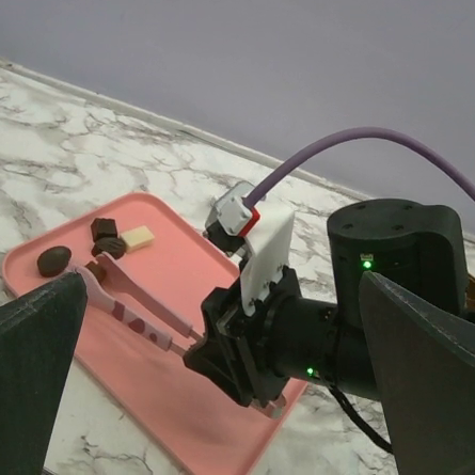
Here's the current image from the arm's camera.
Prompt: Say whether the pink tray at (215, 434) is less than 20 cm from the pincer tips. Return a boolean.
Response: False

